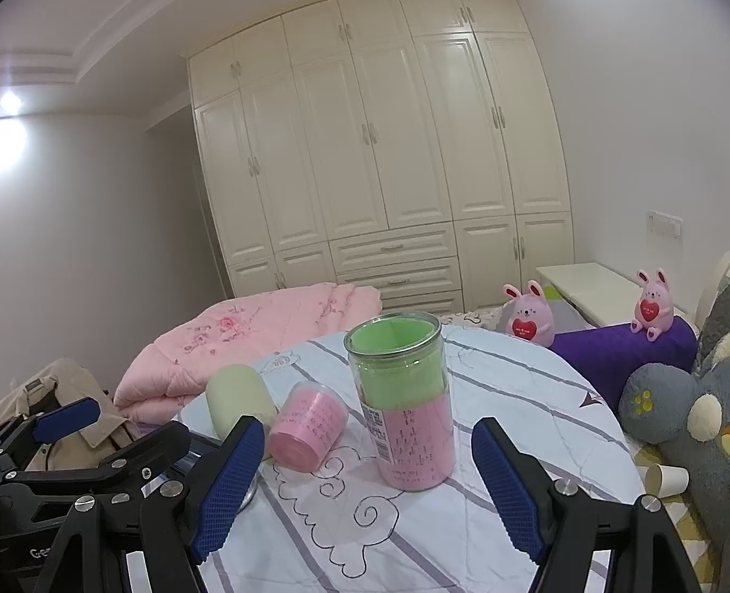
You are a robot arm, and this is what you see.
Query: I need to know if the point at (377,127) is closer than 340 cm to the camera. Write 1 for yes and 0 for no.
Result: 1
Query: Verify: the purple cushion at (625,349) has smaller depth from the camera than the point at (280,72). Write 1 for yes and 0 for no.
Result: 1
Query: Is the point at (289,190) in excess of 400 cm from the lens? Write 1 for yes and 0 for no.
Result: 0
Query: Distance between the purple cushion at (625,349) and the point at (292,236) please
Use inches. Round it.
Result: About 78 in, straight-line.
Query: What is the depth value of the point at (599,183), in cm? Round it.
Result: Approximately 134 cm.
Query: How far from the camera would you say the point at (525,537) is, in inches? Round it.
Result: Looks like 2 in.
